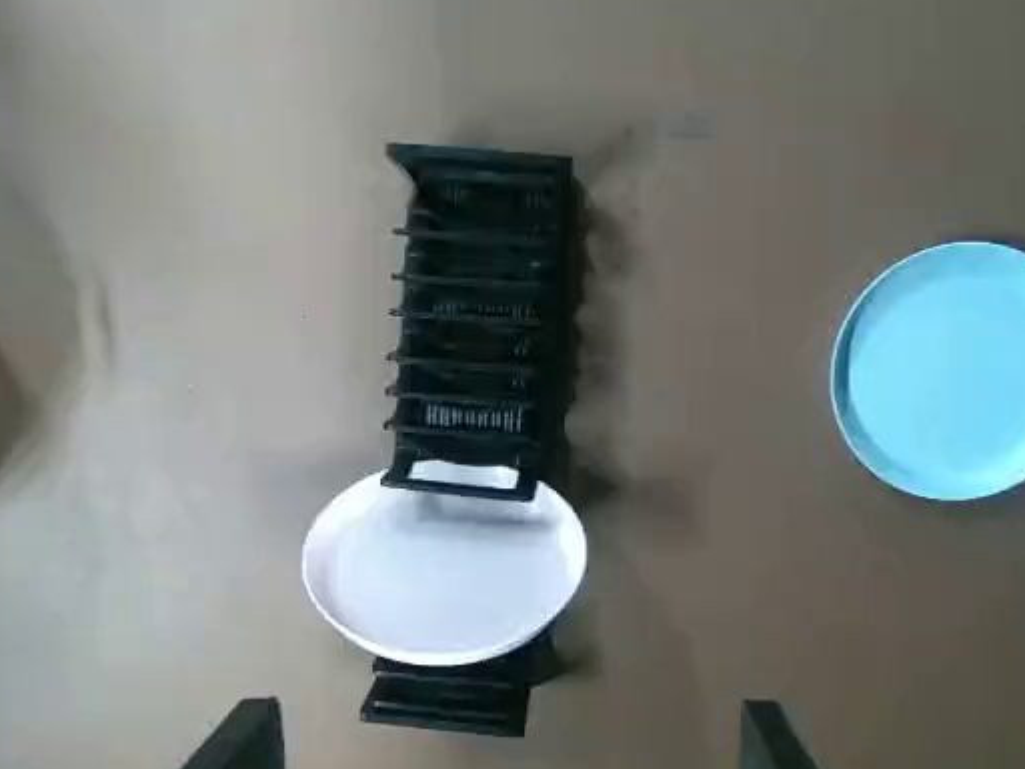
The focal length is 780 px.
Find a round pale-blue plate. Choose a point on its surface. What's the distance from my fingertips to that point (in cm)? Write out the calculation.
Where the fingertips would meet: at (516, 707), depth ~ 15.6 cm
Round pale-blue plate: at (963, 353), depth ~ 56.4 cm
Forward = object depth - fingertip depth = 56.4 - 15.6 = 40.8 cm
Right of the fingertips ~ 30.4 cm
Down from the fingertips ~ -11.5 cm
Distance = sqrt(forward**2 + right**2 + down**2) = sqrt(40.8**2 + 30.4**2 + (-11.5)**2) = 52.2 cm
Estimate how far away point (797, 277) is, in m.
0.566
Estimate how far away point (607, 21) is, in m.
0.546
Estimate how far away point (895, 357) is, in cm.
56.7
